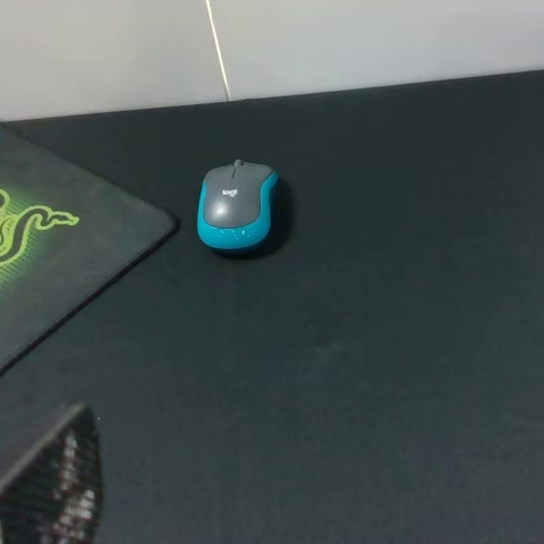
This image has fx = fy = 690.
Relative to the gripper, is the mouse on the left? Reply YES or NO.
YES.
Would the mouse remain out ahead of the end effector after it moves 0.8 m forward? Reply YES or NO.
NO.
